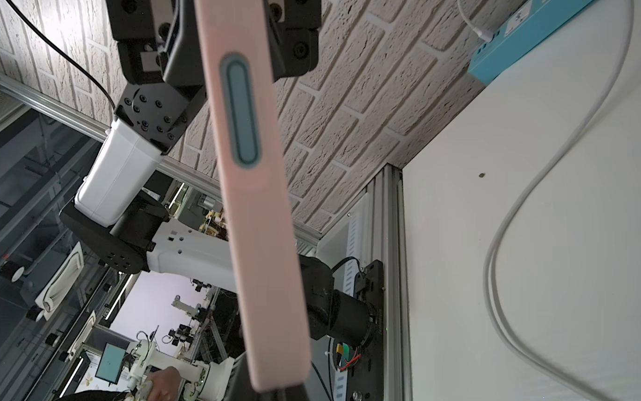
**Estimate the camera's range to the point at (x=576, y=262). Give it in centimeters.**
Somewhere near 29.0 centimeters.

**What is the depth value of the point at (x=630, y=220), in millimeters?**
Around 271 millimeters.

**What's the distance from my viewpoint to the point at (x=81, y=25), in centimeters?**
Roughly 53.7 centimeters from the viewpoint.

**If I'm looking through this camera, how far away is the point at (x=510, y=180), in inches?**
Around 15.0 inches.

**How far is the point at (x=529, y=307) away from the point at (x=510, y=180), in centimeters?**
Around 13.2 centimeters, point to point.

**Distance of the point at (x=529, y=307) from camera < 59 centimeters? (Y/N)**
Y

